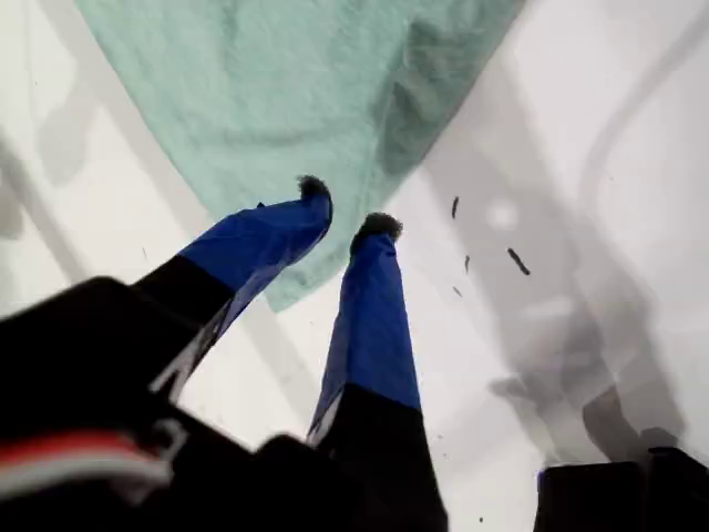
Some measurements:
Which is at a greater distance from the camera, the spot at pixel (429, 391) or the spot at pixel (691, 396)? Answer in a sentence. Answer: Between the spot at pixel (429, 391) and the spot at pixel (691, 396), the one lying at greater depth is the spot at pixel (429, 391).
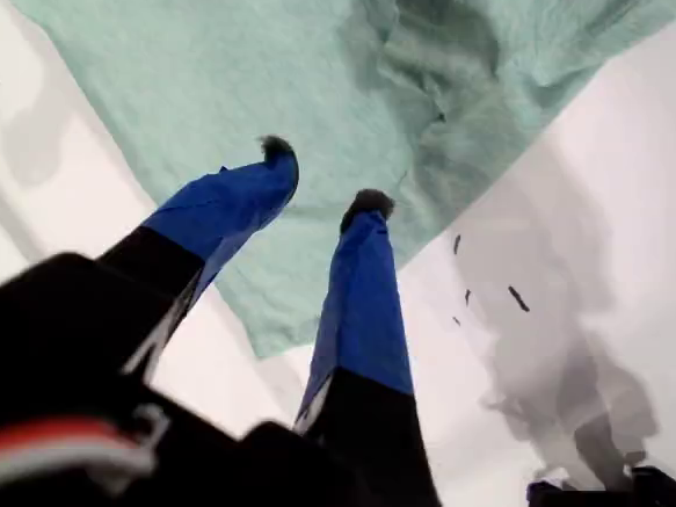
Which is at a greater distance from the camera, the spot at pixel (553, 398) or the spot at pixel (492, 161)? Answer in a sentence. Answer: Between the spot at pixel (553, 398) and the spot at pixel (492, 161), the one lying at greater depth is the spot at pixel (553, 398).
